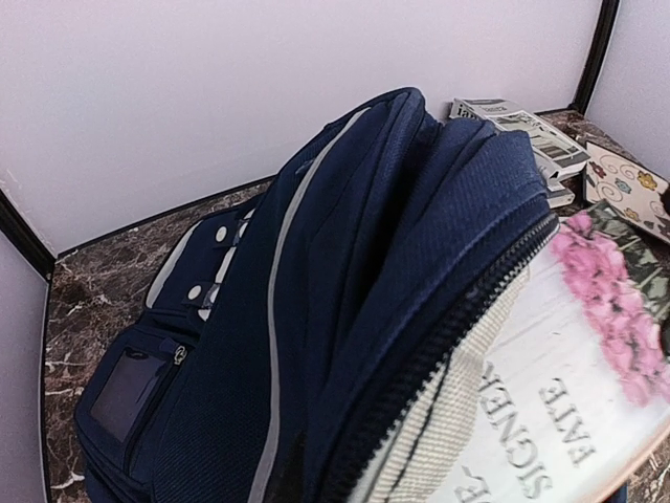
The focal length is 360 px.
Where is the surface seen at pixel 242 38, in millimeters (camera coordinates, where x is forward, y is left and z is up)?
(388, 105, 269)

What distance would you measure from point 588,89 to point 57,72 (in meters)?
1.047

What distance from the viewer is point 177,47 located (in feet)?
1.195

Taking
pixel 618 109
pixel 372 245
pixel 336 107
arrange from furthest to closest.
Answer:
pixel 618 109 → pixel 336 107 → pixel 372 245

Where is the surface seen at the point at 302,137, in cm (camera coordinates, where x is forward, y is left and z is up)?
(53.1, 3.7, 17.6)

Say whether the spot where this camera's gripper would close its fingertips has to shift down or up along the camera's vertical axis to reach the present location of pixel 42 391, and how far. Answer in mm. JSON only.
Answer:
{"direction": "down", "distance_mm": 123}

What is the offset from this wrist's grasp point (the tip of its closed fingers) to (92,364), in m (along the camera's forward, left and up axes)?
(0.261, 0.281, -0.078)

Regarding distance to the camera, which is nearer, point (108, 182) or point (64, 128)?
point (64, 128)

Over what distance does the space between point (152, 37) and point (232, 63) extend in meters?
0.111

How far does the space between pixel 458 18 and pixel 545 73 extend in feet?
0.994

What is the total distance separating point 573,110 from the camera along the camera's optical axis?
0.666 m

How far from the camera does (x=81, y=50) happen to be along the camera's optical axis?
31.2 cm

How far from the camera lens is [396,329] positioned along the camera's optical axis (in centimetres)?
5.9

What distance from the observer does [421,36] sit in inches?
18.38

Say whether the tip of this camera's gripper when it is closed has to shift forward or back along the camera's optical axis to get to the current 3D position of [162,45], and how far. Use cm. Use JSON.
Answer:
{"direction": "forward", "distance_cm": 26.2}

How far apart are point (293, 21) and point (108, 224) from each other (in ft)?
1.335

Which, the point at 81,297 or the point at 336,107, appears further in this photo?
the point at 336,107

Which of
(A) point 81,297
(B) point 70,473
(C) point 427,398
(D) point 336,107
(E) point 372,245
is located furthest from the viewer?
(D) point 336,107

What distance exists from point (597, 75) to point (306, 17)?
729 millimetres

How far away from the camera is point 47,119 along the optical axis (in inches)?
13.68

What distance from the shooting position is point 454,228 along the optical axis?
0.065 meters

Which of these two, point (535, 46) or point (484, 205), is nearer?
point (484, 205)

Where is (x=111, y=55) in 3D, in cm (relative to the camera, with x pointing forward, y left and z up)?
(33.4, 25.8, 23.8)

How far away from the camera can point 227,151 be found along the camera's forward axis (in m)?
0.498

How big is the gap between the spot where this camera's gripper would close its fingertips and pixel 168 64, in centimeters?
44.9

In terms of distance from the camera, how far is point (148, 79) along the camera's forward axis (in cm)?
37.7

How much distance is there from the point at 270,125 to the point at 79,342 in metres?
0.397
